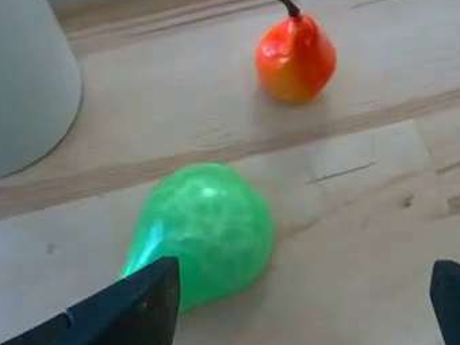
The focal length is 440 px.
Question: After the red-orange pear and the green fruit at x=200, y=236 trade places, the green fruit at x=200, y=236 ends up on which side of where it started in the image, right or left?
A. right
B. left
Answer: A. right

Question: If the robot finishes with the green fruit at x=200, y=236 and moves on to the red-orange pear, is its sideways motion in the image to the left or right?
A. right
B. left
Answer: A. right

